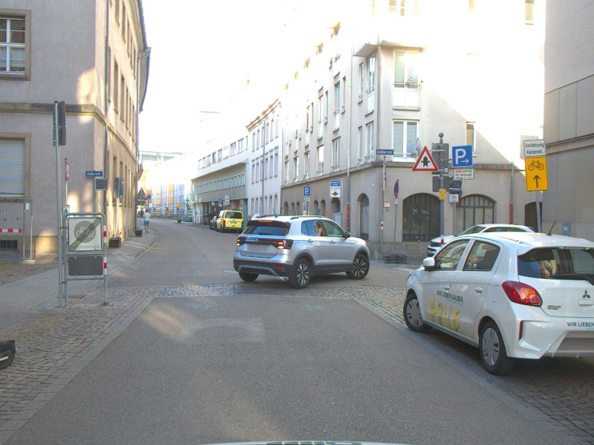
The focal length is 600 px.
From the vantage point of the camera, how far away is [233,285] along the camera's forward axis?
533 inches

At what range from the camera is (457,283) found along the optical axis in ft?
24.5

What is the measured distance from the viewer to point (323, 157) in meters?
32.8

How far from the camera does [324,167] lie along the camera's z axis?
105ft

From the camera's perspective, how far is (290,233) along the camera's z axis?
43.9 feet

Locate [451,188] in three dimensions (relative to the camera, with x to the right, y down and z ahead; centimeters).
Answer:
(608, -125, 2367)

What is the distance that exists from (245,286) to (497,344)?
7.57m

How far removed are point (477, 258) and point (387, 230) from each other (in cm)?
1627

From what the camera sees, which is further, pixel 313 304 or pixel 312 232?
pixel 312 232

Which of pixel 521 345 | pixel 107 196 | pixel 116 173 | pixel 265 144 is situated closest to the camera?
pixel 521 345

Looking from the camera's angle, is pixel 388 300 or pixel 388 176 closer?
pixel 388 300

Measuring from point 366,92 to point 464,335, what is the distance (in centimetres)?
1892

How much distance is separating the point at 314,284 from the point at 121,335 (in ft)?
21.4

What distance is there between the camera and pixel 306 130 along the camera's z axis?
121 feet

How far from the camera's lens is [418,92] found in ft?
78.0

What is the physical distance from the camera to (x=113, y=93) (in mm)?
26495

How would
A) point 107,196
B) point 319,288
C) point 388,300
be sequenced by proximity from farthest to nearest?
point 107,196, point 319,288, point 388,300

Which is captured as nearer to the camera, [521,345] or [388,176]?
[521,345]

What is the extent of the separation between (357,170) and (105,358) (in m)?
20.6

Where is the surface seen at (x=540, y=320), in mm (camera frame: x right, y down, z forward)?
(2444, 936, 6081)

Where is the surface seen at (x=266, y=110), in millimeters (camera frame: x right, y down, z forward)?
(-2602, -8904, 49993)

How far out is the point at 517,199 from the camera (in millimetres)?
24389

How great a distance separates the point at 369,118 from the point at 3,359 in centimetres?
2028
